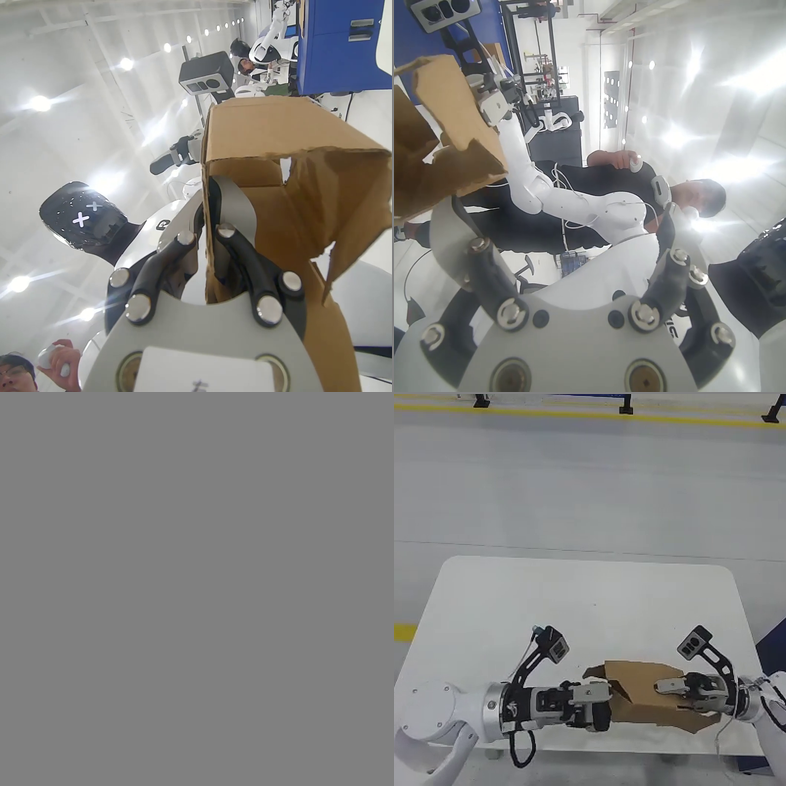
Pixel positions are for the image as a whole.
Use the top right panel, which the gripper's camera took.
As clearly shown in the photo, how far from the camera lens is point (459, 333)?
0.061m

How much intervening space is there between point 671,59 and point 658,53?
24.07 inches

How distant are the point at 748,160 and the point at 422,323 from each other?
6.155 metres

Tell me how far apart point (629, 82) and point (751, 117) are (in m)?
4.169

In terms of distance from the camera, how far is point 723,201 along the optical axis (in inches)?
36.37

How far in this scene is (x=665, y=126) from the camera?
5.600 meters

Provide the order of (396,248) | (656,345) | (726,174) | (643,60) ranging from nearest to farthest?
1. (656,345)
2. (396,248)
3. (726,174)
4. (643,60)

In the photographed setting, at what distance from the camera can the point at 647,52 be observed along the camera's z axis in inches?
220.18

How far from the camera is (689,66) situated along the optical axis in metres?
4.509

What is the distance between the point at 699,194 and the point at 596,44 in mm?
7207

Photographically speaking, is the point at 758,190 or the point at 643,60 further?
the point at 643,60

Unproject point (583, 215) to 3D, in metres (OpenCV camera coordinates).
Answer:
(-0.017, 0.053, 0.484)

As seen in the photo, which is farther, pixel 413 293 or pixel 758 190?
pixel 758 190

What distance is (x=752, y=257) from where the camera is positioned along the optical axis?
1.044ft

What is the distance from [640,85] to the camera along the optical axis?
6.095 meters

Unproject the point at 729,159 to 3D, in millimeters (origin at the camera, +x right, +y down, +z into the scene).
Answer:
(3667, -962, 4711)

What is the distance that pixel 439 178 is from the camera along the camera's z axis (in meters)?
0.112
